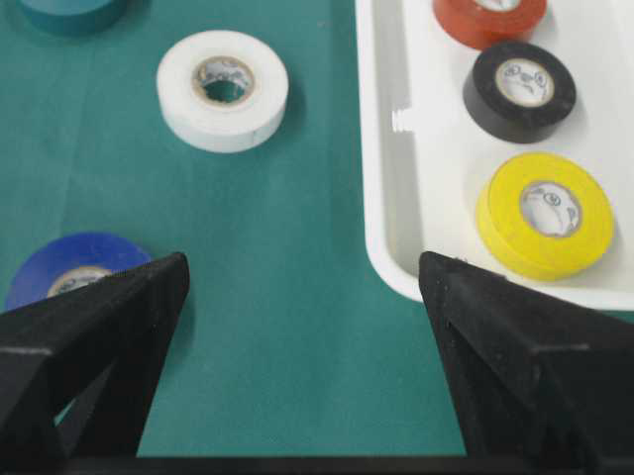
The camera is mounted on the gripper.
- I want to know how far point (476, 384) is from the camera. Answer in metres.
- 0.125 metres
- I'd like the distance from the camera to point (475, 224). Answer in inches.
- 14.6 inches
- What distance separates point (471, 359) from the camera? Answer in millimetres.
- 129 millimetres
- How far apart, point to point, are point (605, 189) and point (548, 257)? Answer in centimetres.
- 8.4 centimetres
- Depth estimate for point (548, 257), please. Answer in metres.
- 0.345 metres
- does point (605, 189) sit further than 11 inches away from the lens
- yep
